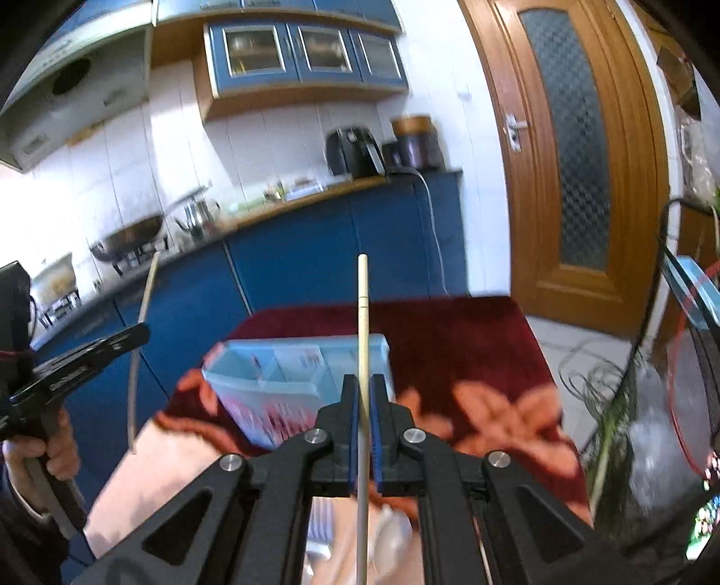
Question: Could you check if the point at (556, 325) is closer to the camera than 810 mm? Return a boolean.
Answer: False

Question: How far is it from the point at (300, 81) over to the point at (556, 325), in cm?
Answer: About 168.7 cm.

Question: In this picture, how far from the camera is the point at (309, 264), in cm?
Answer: Depth: 92.1 cm.

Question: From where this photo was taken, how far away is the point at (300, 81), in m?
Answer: Roughly 0.841 m from the viewpoint.

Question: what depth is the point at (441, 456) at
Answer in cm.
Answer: 6.6 cm, roughly.

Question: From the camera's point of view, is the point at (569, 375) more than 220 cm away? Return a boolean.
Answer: False

